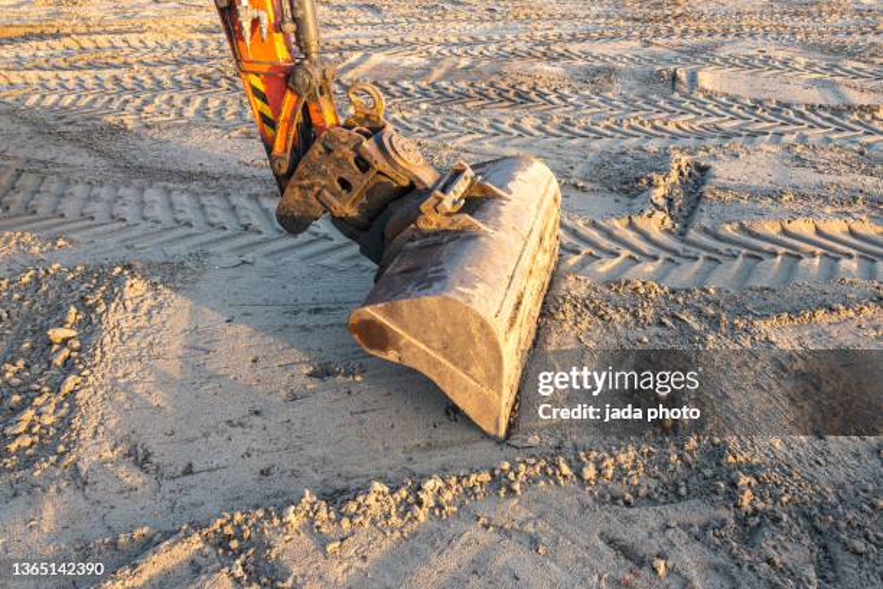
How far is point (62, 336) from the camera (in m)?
3.736
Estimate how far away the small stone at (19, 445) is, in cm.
309.2
